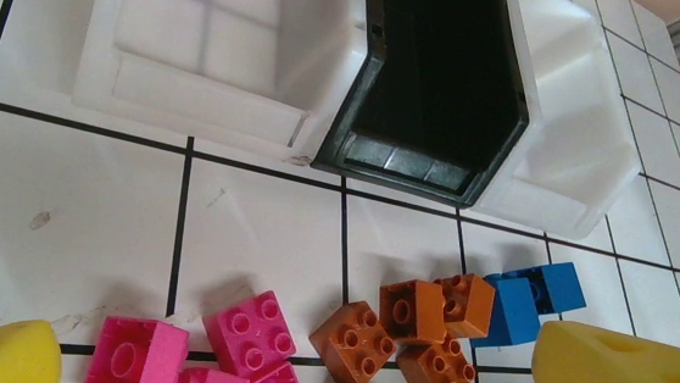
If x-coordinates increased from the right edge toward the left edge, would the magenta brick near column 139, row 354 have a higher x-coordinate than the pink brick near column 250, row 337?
yes

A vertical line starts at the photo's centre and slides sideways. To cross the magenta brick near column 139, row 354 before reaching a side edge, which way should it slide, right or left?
left

